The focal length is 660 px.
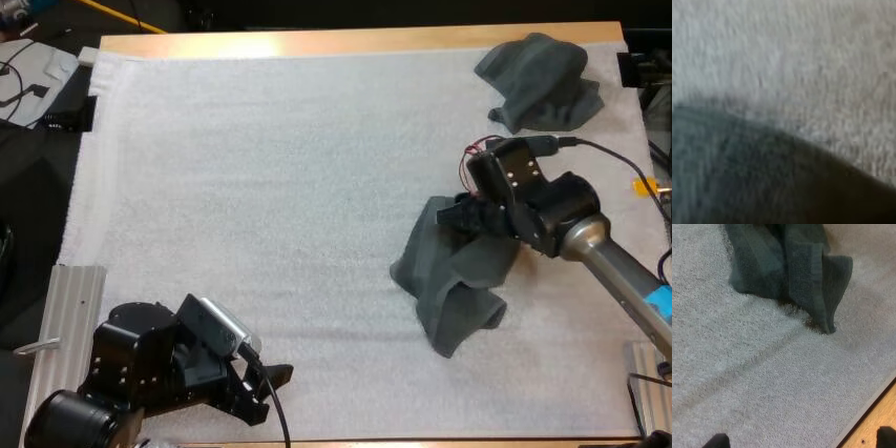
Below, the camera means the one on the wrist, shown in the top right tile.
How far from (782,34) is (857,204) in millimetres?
99

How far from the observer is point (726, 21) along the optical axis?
25.2 cm

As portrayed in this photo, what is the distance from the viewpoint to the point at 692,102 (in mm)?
247

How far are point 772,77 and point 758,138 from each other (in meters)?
0.079

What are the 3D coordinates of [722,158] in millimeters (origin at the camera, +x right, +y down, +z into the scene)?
(-15, 12, 167)

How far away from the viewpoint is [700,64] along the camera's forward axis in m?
0.250

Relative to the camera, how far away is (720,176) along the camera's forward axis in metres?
0.163

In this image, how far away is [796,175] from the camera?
0.165 meters

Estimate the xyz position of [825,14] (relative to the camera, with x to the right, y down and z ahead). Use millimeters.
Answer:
(16, -36, 250)

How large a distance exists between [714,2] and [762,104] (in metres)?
0.043

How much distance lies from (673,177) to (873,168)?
9.1 cm

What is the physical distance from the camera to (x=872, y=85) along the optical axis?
245mm

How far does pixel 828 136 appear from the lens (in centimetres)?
24.2

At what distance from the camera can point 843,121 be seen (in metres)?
0.243

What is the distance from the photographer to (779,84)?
247 mm

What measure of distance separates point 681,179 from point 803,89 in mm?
91

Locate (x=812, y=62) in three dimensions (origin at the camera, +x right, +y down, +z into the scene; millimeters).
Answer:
(11, -18, 248)
